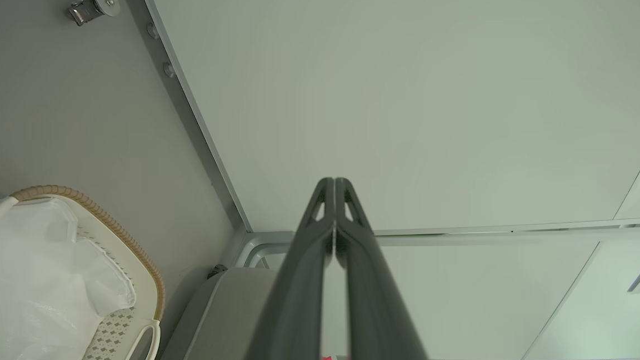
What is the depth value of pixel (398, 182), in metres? 0.757
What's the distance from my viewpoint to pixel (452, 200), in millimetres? 769
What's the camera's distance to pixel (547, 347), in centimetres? 118.3
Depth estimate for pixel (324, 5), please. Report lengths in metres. 0.514
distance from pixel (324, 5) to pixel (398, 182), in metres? 0.473
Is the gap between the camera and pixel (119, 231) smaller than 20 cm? no
